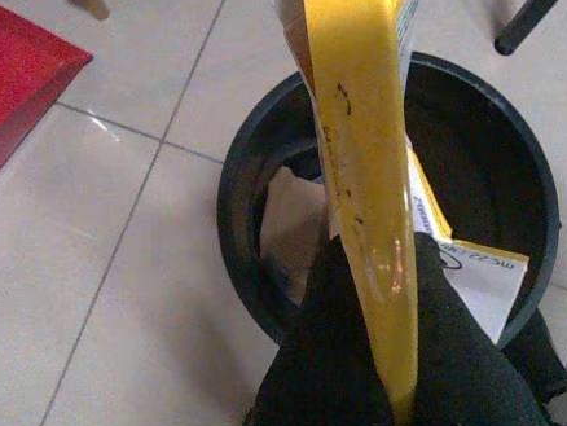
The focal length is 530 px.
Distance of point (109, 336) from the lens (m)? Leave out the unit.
0.603

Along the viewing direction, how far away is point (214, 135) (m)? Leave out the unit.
0.636

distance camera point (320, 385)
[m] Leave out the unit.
0.060

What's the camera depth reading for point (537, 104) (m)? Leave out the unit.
0.634

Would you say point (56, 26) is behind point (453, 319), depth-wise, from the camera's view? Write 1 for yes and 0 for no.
1

